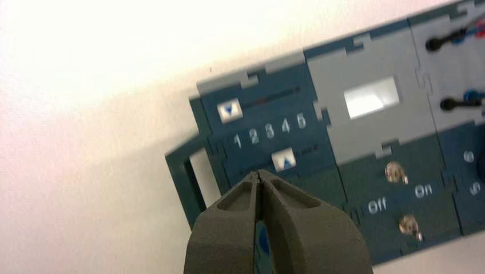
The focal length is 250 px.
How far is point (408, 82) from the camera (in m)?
0.23
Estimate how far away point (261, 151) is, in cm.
22.6
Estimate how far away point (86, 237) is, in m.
0.32
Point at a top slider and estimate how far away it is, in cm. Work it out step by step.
Location: (230, 111)
Opposite edges: (219, 114), (240, 107)
Size in pixels = √((240 - 219)² + (114 - 107)²) = 22 px
Real size ≈ 2.0 cm
Distance = focal length · real size / size in pixels = 250 · 2.0 / 22 = 22.7 cm
